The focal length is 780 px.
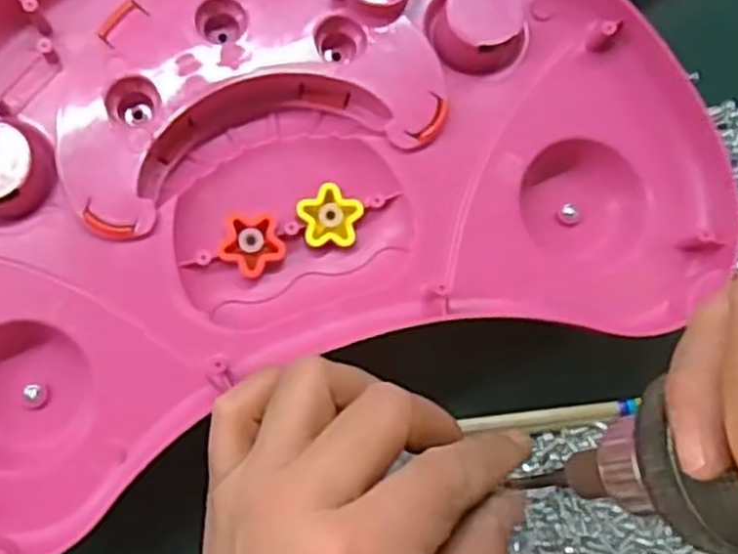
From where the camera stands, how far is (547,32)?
33.9 centimetres

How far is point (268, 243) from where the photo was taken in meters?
0.318

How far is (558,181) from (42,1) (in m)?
0.232

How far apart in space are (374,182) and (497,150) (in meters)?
0.052

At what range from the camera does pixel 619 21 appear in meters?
0.329

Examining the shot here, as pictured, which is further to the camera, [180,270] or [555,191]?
[555,191]

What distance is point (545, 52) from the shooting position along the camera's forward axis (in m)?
0.337

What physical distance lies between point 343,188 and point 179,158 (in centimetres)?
7.1

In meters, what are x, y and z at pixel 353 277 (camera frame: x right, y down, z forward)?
(-0.006, 0.000, 0.319)

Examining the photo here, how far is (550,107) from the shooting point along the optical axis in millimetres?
332

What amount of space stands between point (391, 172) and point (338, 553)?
0.161 m

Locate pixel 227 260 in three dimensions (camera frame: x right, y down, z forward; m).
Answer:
(-0.058, -0.007, 0.315)

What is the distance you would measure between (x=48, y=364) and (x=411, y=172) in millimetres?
167

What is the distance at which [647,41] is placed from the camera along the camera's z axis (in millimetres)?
327

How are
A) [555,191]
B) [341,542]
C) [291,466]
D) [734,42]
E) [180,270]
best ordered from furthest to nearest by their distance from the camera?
[734,42] → [555,191] → [180,270] → [291,466] → [341,542]

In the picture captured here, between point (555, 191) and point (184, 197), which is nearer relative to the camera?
point (184, 197)

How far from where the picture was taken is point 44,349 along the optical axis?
0.307m

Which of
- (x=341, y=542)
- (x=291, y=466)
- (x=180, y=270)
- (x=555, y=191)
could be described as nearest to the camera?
(x=341, y=542)

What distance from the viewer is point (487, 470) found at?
24.9 cm

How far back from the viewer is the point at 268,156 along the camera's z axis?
32.4 centimetres

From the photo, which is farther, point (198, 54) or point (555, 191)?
point (555, 191)

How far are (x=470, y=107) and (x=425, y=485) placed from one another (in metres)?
0.163

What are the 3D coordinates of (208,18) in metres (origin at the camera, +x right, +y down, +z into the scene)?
(-0.068, -0.109, 0.318)
